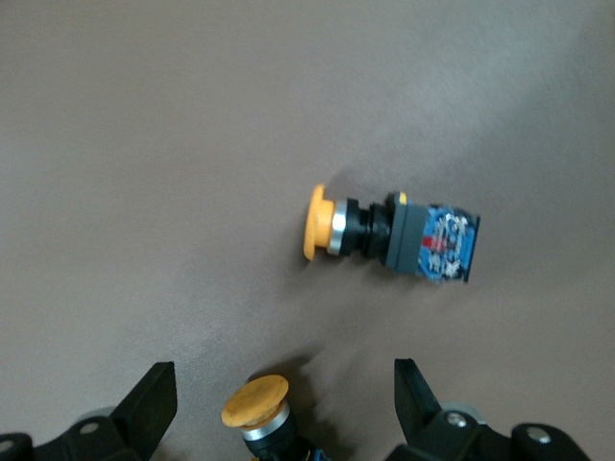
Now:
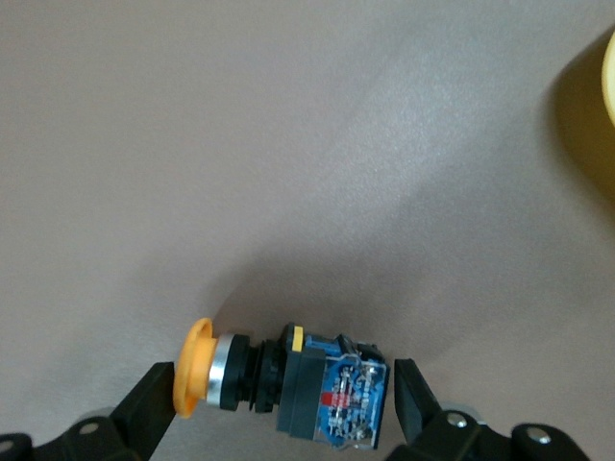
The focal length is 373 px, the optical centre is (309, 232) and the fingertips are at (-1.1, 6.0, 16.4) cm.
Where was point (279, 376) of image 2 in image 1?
[387, 228]
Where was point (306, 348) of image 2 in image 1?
[409, 205]
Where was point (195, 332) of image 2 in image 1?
[319, 193]
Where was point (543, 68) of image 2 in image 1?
out of view
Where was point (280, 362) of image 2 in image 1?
[388, 217]
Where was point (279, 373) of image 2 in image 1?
[387, 225]
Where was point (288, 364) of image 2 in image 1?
[397, 215]
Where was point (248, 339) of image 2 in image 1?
[358, 203]
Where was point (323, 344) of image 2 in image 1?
[422, 205]
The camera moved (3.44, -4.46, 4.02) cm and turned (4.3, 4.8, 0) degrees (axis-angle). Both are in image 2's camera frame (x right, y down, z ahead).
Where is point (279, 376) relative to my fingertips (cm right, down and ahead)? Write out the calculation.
Same point in image 1: (387, 228)
Lens distortion: small
With the camera's turn undone = (387, 228) rotated by (-4.3, -4.8, 0) degrees = (355, 256)
Disparity in y = 256 - 376 = -120 px
Pixels from centre = 256 - 232 = 24 px
Depth = (focal length * move down - pixels from centre * move ahead) / disparity = (373 * (-4.46) - 24 * 4.02) / (-120) = (-1663.58 - 96.48) / (-120) = -1760.06 / (-120) = 14.7 cm
Right of the camera = (x - centre x) * depth / focal length = (279 - 309) * 14.7 / 373 = -1.2 cm
Down from the camera = (y - centre y) * depth / focal length = (376 - 232) * 14.7 / 373 = 5.7 cm
Offset = (right, down, depth) - fingertips = (-1.2, 5.7, 14.7) - (-1.1, 6.0, 16.4) = (-0.1, -0.3, -1.7) cm
Would the fingertips close on that exact spot? yes
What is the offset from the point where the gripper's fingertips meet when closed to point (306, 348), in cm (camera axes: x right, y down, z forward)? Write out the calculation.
Same point in image 1: (409, 205)
Lens distortion: small
With the camera's turn undone = (409, 205) rotated by (-4.3, -4.8, 0) degrees = (376, 233)
Disparity in y = 233 - 348 = -115 px
Pixels from centre = 233 - 232 = 1 px
Depth = (focal length * move down - pixels from centre * move ahead) / disparity = (373 * (-4.46) - 1 * 4.02) / (-115) = (-1663.58 - 4.02) / (-115) = -1667.6 / (-115) = 14.5 cm
Right of the camera = (x - centre x) * depth / focal length = (306 - 309) * 14.5 / 373 = -0.1 cm
Down from the camera = (y - centre y) * depth / focal length = (348 - 232) * 14.5 / 373 = 4.5 cm
Offset = (right, down, depth) - fingertips = (-0.1, 4.5, 14.5) - (-1.1, 6.0, 16.4) = (1.0, -1.5, -1.9) cm
Would the fingertips close on that exact spot? maybe
